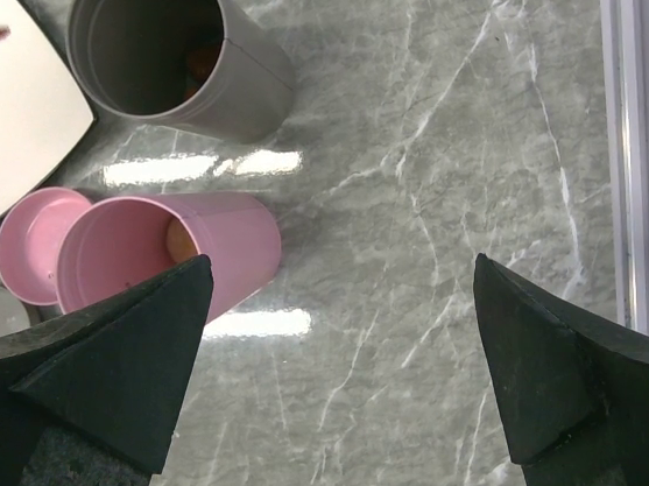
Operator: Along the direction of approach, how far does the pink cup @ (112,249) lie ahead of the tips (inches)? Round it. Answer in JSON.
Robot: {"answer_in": 4}
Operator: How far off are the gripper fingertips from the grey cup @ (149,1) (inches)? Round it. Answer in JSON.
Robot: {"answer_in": 11}
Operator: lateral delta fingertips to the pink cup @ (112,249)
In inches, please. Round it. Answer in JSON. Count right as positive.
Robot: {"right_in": -7}
